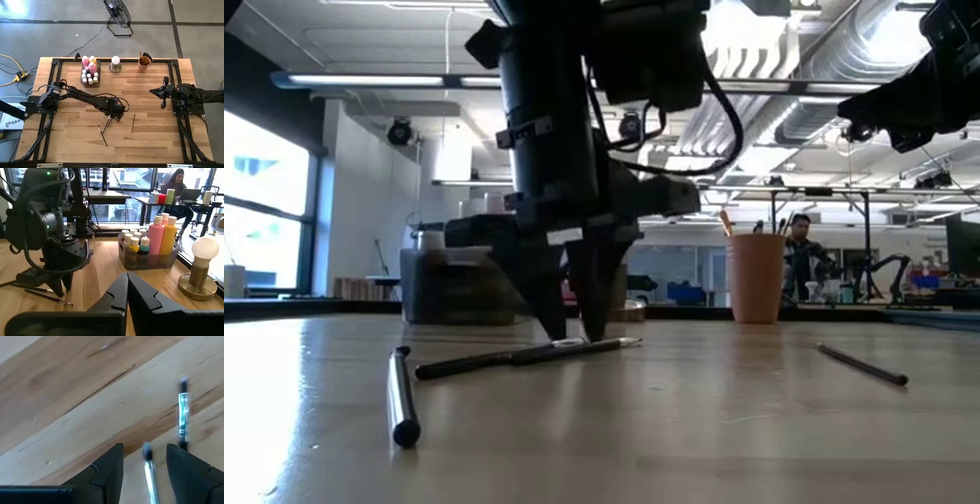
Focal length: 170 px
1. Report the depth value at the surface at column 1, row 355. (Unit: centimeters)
10 cm
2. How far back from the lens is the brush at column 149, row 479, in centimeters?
11 cm
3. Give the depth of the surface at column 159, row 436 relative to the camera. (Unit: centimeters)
11 cm
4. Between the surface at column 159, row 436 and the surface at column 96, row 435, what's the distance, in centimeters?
4 cm
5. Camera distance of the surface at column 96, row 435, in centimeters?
11 cm
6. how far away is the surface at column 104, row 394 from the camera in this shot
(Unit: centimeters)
10 cm
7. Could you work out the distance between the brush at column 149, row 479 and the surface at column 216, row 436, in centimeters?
5 cm
